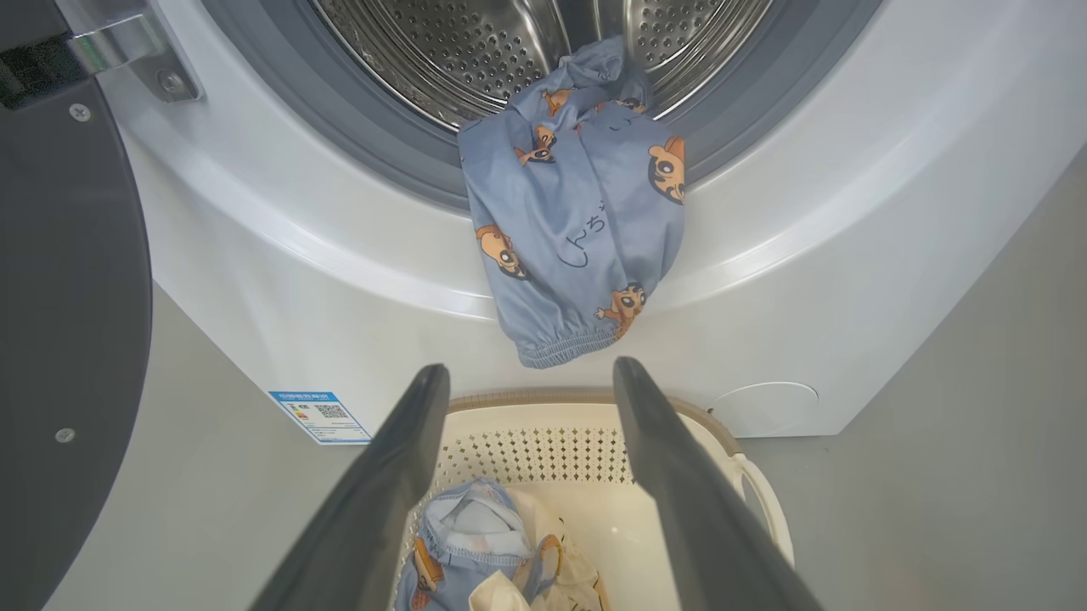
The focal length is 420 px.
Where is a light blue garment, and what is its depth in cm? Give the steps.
Pixel: (571, 162)
Opposite edges: (477, 230), (682, 175)
Span in pixels = sqrt((682 - 477)^2 + (230 - 175)^2) = 212 px
True span: about 11.5 cm
Distance from the camera = focal length * true span / span in pixels = 420 * 11.5 / 212 = 22.8 cm
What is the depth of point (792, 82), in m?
0.199
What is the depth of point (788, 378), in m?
0.345
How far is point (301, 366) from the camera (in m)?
0.352
